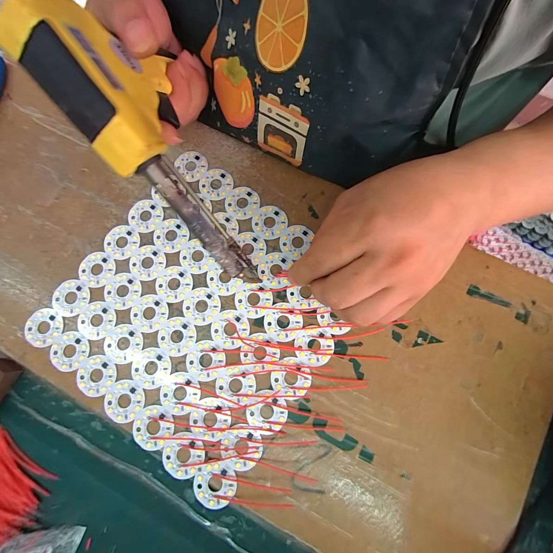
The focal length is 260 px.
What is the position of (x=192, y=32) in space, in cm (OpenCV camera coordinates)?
(-6.5, -18.8, 20.4)

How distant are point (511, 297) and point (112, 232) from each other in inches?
13.38

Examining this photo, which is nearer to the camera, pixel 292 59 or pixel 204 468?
pixel 292 59

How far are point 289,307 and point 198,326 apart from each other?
76 millimetres

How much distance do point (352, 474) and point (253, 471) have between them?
7.2 cm

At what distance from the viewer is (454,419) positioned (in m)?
0.198

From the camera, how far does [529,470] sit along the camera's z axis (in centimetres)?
19.2

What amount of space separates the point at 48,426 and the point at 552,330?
0.404 meters

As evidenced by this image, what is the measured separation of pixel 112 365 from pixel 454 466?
26.8 centimetres

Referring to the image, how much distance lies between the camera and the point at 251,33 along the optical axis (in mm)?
179

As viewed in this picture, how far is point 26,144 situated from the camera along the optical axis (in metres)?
0.253

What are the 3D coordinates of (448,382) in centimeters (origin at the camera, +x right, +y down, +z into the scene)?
(13.3, 8.2, 20.4)

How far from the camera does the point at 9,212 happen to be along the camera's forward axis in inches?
9.50

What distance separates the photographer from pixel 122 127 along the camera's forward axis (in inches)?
5.29

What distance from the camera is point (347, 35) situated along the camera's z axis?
142 mm

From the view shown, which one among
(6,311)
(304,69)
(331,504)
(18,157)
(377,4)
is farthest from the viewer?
(18,157)

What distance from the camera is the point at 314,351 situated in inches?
8.28

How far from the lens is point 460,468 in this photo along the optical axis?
191 millimetres

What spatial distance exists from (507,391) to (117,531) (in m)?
0.307

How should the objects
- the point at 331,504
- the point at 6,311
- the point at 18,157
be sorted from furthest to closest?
the point at 18,157 > the point at 6,311 > the point at 331,504

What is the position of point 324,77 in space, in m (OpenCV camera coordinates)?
(0.029, -0.121, 0.161)

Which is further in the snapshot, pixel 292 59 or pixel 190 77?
pixel 190 77

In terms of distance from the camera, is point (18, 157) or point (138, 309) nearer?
point (138, 309)
